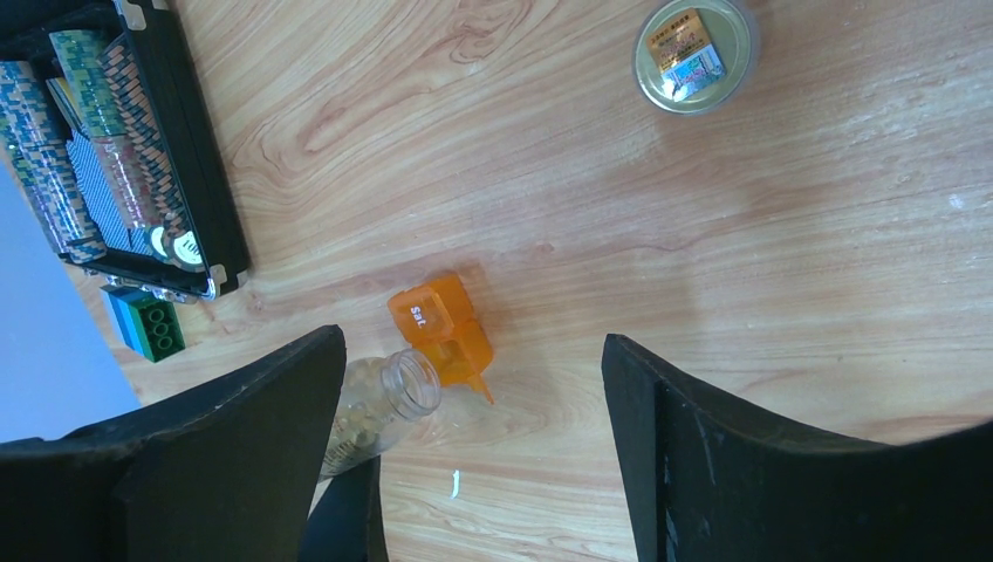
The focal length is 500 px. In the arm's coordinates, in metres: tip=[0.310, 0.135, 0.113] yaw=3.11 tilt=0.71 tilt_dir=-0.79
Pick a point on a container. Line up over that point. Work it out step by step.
Container: at (698, 38)
Where the gripper would land: (597, 242)
Gap right in the picture ≈ 0.035 m
Gap up in the picture ≈ 0.082 m
Picture right, in the arm's axes = (cos(yaw), sin(yaw)) = (cos(3.11), sin(3.11)) = (-1.000, 0.032)
Picture up, in the arm's axes = (-sin(yaw), cos(yaw)) = (-0.032, -1.000)
Move = gap right × picture right + gap up × picture up = 0.035 × (-1.000, 0.032) + 0.082 × (-0.032, -1.000) = (-0.038, -0.081) m
Goal = tip + move = (0.310, 0.135) + (-0.038, -0.081) = (0.272, 0.054) m
Distance to move = √((-0.038)² + (-0.081)²) = 0.089 m
Lined up to begin with (within 0.02 m)? 0.089 ≥ 0.02, so no
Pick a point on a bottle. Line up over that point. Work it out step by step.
Bottle: at (391, 385)
Where the gripper would land: (597, 242)
Gap right in the picture ≈ -0.078 m
Gap up in the picture ≈ -0.069 m
Picture right, in the arm's axes = (cos(yaw), sin(yaw)) = (cos(3.11), sin(3.11)) = (-1.000, 0.032)
Picture up, in the arm's axes = (-sin(yaw), cos(yaw)) = (-0.032, -1.000)
Move = gap right × picture right + gap up × picture up = -0.078 × (-1.000, 0.032) + (-0.069) × (-0.032, -1.000) = (0.080, 0.067) m
Goal = tip + move = (0.310, 0.135) + (0.080, 0.067) = (0.390, 0.202) m
Distance to move = √(0.080² + 0.067²) = 0.104 m
Lined up to begin with (within 0.02 m)? 0.104 ≥ 0.02, so no
